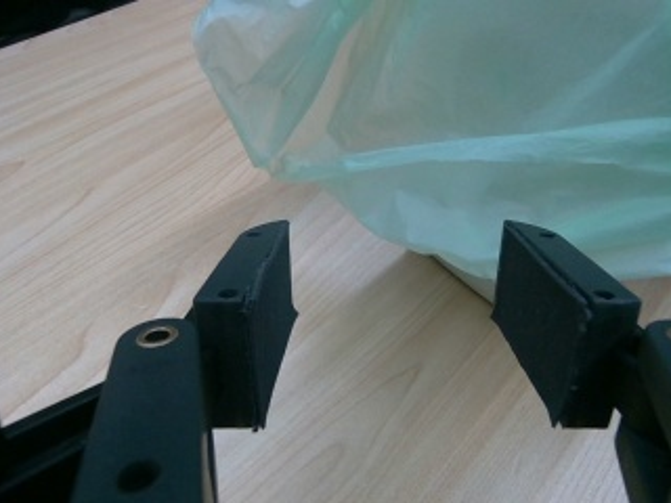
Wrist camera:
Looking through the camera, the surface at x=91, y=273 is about 25.6 cm away.
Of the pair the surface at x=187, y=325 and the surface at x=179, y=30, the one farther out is the surface at x=179, y=30.
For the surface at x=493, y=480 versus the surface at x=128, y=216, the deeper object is the surface at x=128, y=216.
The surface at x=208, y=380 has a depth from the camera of 8.0 cm.
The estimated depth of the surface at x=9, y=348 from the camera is 22.9 cm.
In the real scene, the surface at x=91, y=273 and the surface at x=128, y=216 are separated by 4.3 cm, point to point.
